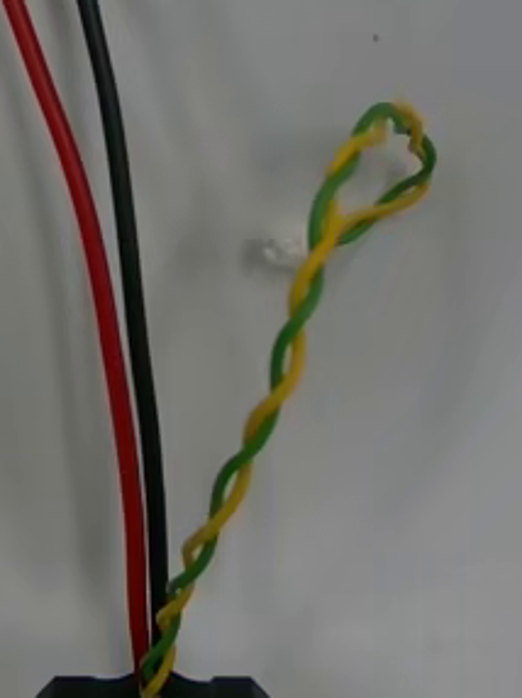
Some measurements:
Q: What's the spatial distance between the spot at pixel (425, 628) and the spot at pixel (186, 572), in millimeters? A rough figure will do.
A: 32 mm
Q: Is it the spot at pixel (252, 296) or the spot at pixel (423, 643) that's closer to the camera?
A: the spot at pixel (252, 296)
Q: depth from camera for the spot at pixel (298, 328)
Use millimeters. A rough figure will do.
A: 107 mm
Q: Camera distance of the spot at pixel (113, 608), in millimeters? A rough figure will do.
A: 120 mm
Q: Straight-line distance, the spot at pixel (423, 643) to the spot at pixel (259, 342), in millimeters? A rough figure will do.
A: 46 mm
